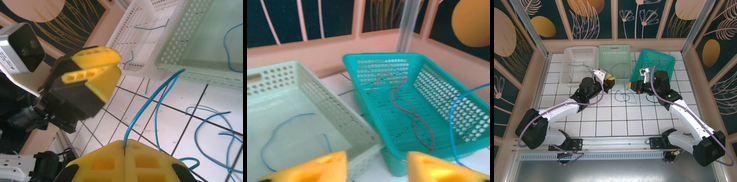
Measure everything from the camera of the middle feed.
Compared with the fingertips, the teal basket at (470, 119) sits off to the side by twenty-one centimetres right.
In the gripper's forward direction, the gap from the tips to the teal basket at (470, 119) measures twenty-eight centimetres.
